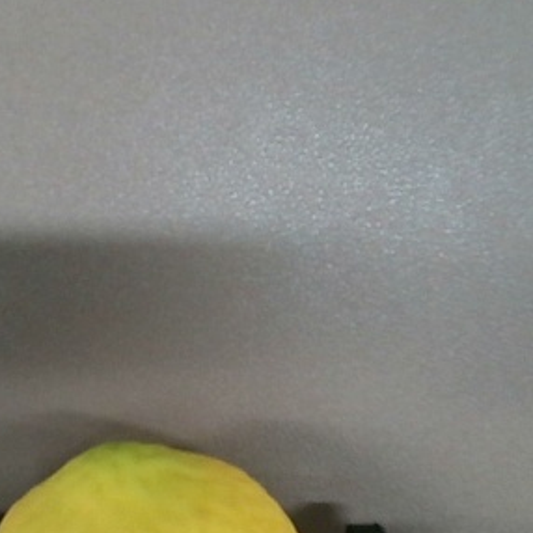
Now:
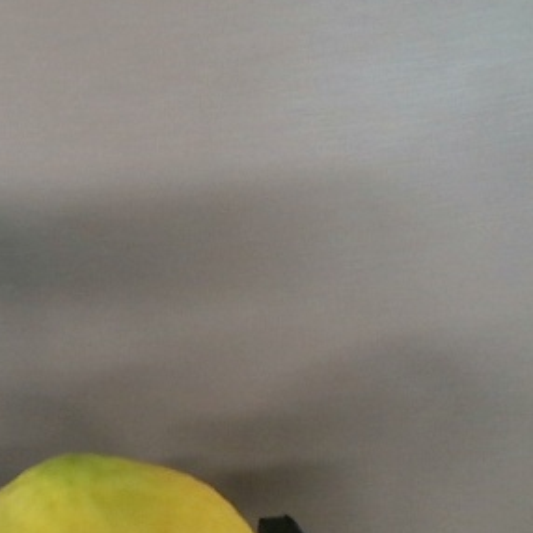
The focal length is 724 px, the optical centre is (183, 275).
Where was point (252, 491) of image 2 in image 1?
out of view
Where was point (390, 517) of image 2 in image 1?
out of view
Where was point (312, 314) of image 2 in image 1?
out of view
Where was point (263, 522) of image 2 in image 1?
on the gripper
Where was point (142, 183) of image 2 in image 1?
out of view
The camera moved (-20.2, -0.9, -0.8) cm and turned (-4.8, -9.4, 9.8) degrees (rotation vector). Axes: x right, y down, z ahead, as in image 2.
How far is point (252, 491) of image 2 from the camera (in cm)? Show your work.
Same point in image 1: out of view, so can't triangulate
Estimated depth ≈ 19.6 cm
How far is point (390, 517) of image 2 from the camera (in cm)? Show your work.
Same point in image 1: out of view, so can't triangulate
Estimated depth ≈ 19.1 cm
